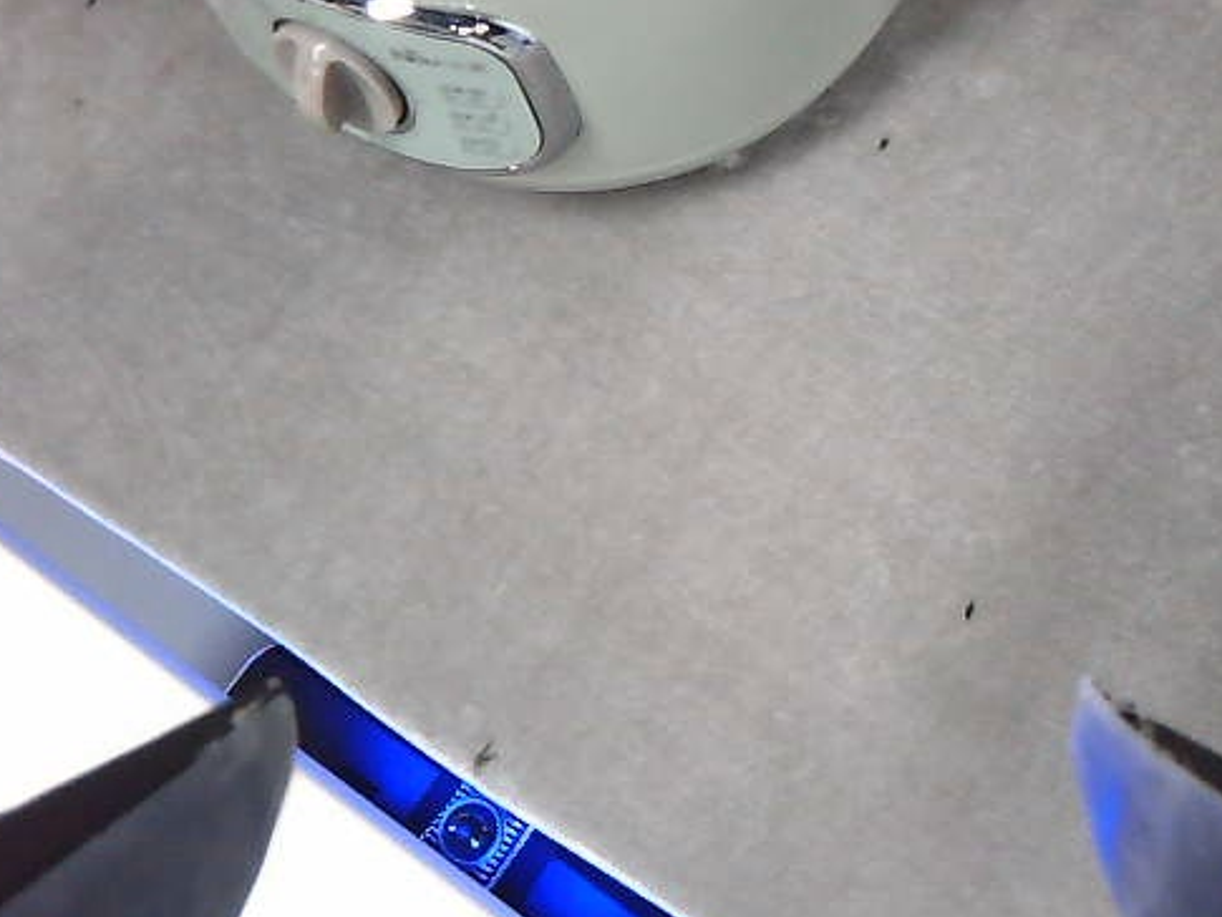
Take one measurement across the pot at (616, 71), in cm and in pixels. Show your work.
Actual size ≈ 19.6 cm
Edge pixels: (235, 44), (867, 44)
Size in pixels = 867 - 235 = 632 px
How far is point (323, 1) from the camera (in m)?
0.292
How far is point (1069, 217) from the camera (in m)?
0.390
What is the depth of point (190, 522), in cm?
38.8
